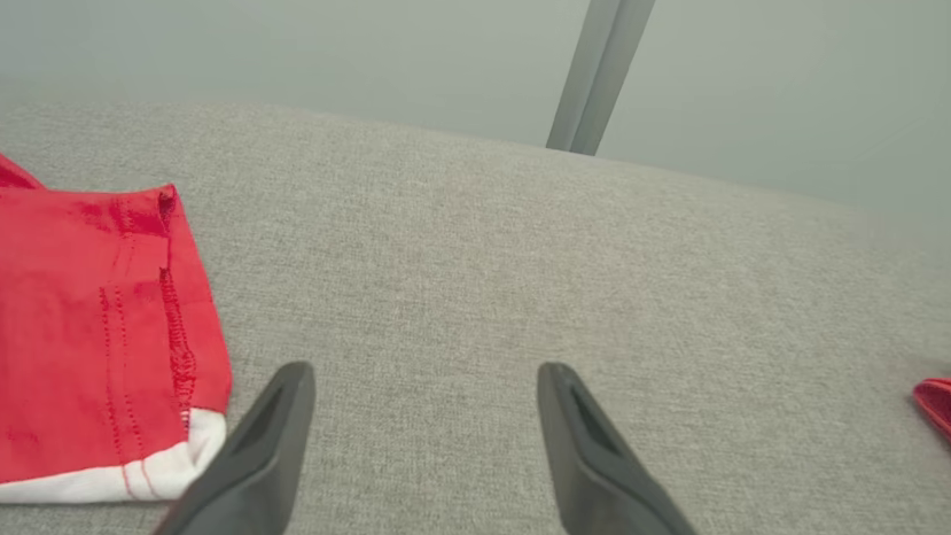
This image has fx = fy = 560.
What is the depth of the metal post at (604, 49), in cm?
64.7
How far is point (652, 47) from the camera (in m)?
0.612
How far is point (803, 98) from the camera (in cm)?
63.7
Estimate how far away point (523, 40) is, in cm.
60.6
